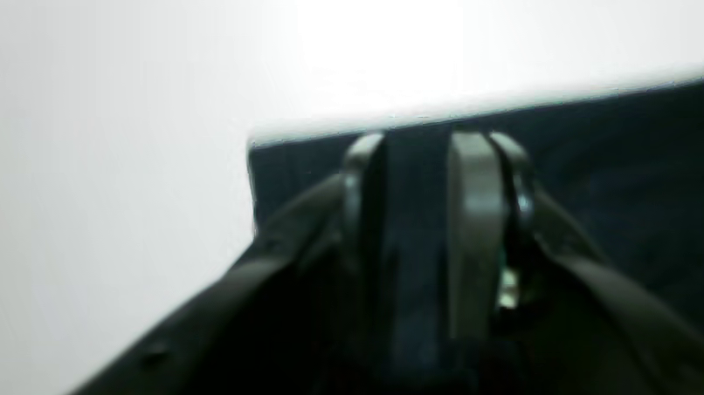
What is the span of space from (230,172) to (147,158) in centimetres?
5.1

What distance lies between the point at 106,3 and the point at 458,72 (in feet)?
0.717

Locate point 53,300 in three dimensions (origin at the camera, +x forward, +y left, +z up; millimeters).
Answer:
(273, 152, -54)

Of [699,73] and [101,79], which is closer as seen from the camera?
[699,73]

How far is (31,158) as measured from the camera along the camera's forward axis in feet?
0.992

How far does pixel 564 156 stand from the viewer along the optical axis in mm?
194

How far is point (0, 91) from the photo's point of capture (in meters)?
0.323

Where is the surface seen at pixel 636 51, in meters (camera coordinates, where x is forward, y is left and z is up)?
(0.195, -0.126, 0.065)

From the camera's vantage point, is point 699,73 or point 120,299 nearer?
point 699,73

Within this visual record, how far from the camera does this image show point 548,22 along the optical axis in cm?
21.3

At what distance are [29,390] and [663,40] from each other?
0.350 meters

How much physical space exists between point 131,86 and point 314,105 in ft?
0.366

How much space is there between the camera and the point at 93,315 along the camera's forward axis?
26.2 centimetres

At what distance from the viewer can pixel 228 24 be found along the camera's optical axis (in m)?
0.277

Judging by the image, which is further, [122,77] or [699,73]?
[122,77]

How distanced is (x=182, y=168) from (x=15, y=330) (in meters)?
0.122

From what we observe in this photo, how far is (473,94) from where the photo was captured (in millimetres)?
217

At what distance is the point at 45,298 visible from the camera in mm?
275

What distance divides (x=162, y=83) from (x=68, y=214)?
0.087m

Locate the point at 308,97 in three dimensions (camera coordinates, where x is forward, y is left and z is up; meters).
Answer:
(0.249, 0.020, 0.050)

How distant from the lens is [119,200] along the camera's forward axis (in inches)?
10.79
